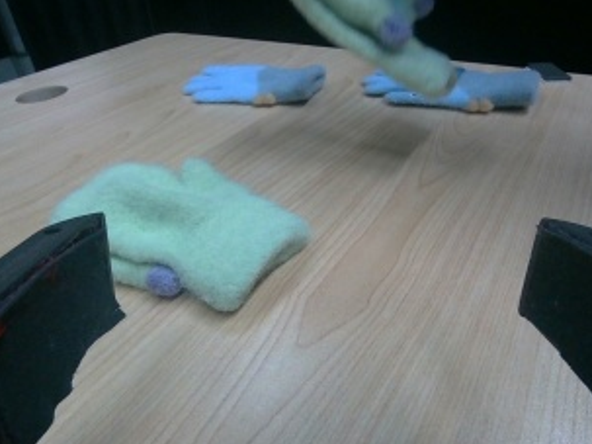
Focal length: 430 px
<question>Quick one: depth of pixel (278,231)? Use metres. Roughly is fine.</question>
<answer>Estimated at 0.19 m.</answer>
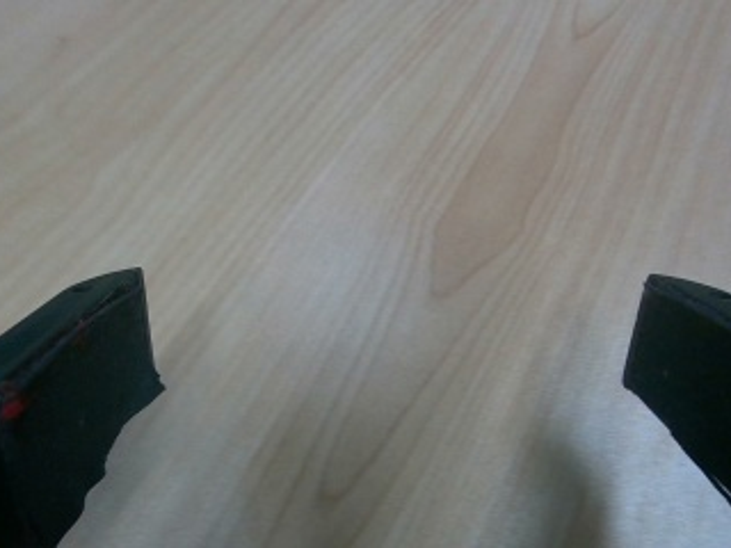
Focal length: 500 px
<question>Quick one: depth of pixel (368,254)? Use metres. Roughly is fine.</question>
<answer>Estimated at 0.15 m.</answer>
